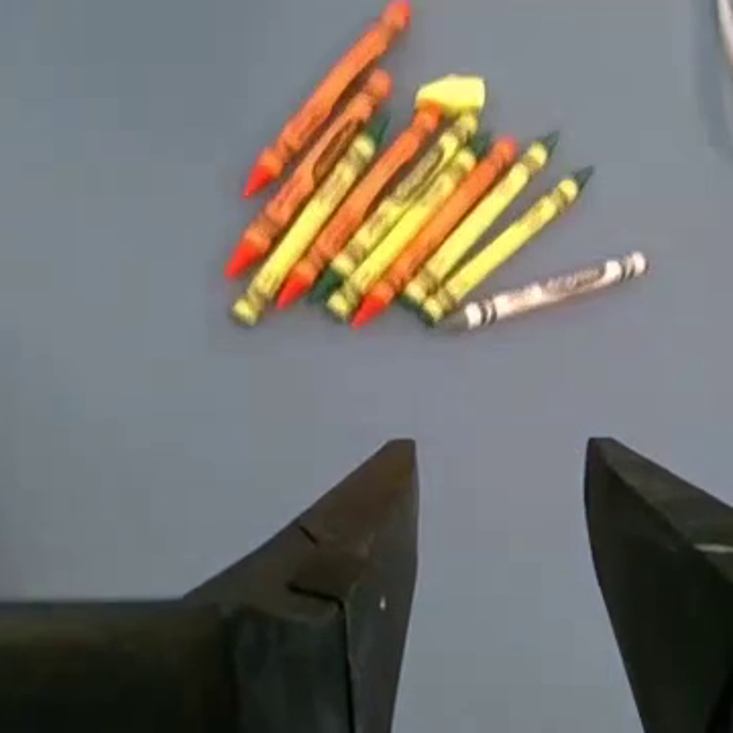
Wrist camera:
- the silver crayon left-right offset (metres; count right as positive): 0.045
- the silver crayon camera distance (metres): 0.259
